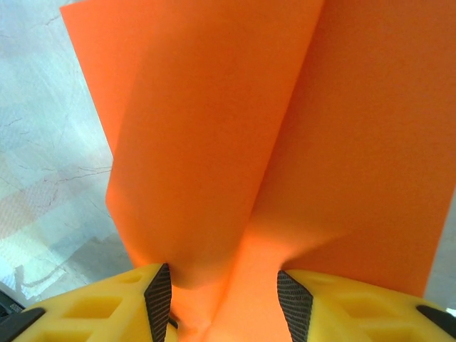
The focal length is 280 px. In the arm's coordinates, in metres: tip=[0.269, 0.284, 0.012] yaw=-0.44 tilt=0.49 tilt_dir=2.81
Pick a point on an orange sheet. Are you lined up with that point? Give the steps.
Orange sheet: at (221, 197)
Going straight down, the gripper lands at: (229, 277)
Offset right in the picture ≈ -0.002 m
Offset up in the picture ≈ 0.031 m
Picture right, in the arm's axes = (cos(yaw), sin(yaw)) = (cos(-0.44), sin(-0.44)) = (0.905, -0.426)
Picture up, in the arm's axes = (-sin(yaw), cos(yaw)) = (0.426, 0.905)
Move = offset right × picture right + offset up × picture up = -0.002 × (0.905, -0.426) + 0.031 × (0.426, 0.905) = (0.011, 0.029) m
New position = tip + move = (0.269, 0.284) + (0.011, 0.029) = (0.280, 0.313) m
Length of the move = √(0.011² + 0.029²) = 0.031 m
Lined up (within 0.02 m)? 0.031 ≥ 0.02, so no
